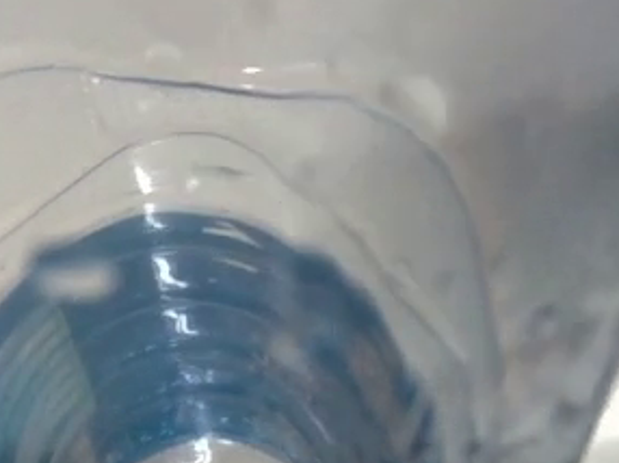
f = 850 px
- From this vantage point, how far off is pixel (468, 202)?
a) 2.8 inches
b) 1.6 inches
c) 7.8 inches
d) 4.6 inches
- c
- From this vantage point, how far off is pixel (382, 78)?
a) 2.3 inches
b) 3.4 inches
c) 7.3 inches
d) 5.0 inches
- c
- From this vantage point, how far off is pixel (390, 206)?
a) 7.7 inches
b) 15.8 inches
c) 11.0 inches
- a
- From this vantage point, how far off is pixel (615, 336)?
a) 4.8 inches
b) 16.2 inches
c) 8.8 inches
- c
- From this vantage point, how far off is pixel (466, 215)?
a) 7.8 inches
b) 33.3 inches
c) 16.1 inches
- a
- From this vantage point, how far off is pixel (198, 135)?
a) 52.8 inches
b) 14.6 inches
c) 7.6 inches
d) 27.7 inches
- c
